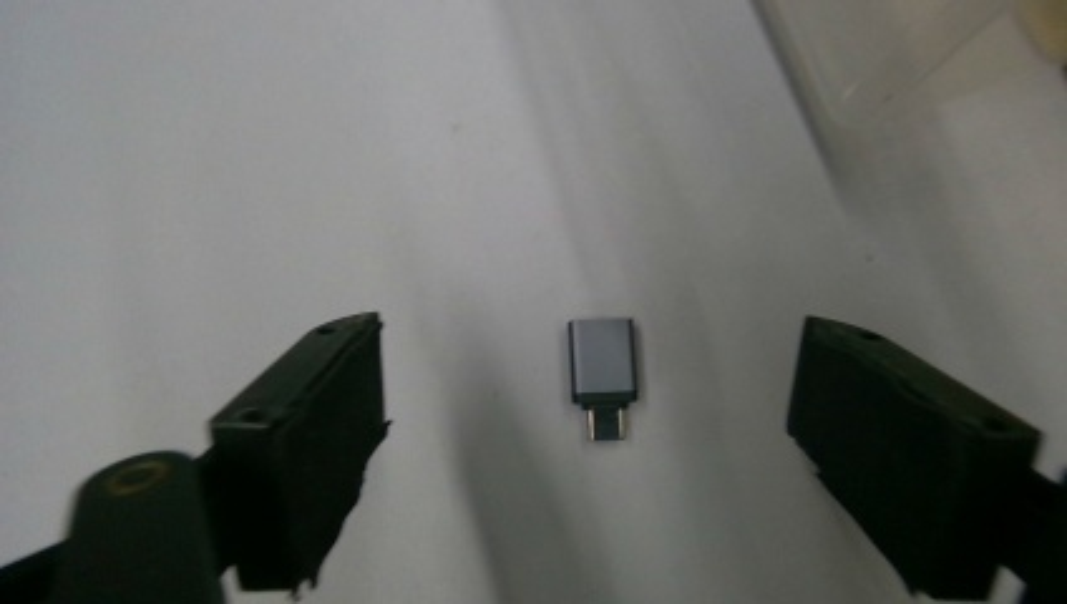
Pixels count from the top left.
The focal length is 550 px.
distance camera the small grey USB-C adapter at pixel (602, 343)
Close to 12.1 centimeters.

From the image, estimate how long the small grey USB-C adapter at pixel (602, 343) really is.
Roughly 2.6 centimeters at its longest.

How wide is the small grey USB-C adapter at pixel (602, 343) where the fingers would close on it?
roughly 1.4 centimeters

